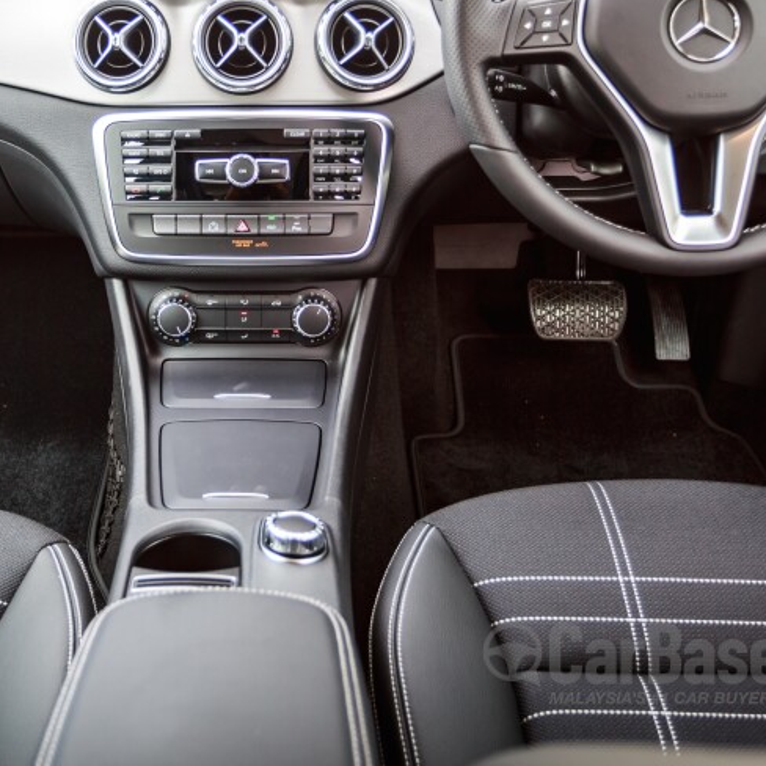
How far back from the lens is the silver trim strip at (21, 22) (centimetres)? In this image, the depth of the silver trim strip at (21, 22) is roughly 99.3 centimetres.
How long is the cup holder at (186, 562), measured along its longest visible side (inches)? The true length of the cup holder at (186, 562), not its pixel size, is 3.4 inches.
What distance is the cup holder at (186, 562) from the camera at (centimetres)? From where the picture was taken, the cup holder at (186, 562) is about 91.3 centimetres away.
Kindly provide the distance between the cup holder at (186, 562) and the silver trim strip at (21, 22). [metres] The distance from the cup holder at (186, 562) to the silver trim strip at (21, 22) is 0.464 metres.
